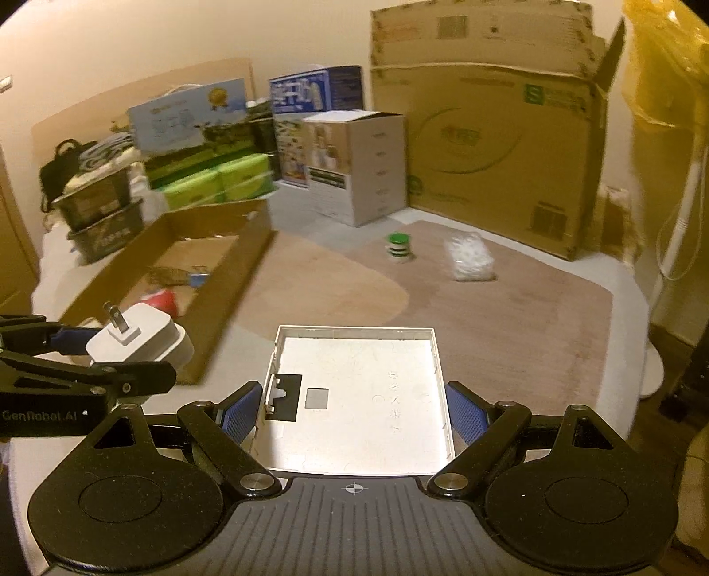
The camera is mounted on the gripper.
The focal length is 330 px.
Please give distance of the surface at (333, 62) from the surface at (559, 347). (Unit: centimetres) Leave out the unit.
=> 149
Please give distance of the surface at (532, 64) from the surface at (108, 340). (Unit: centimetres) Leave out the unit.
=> 54
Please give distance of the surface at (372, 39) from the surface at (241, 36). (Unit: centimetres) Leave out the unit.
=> 165
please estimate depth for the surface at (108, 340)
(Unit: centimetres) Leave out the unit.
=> 16
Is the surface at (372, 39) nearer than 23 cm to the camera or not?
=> no
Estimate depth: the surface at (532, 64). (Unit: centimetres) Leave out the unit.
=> 30
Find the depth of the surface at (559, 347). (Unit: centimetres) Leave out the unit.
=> 30
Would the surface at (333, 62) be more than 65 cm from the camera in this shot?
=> yes
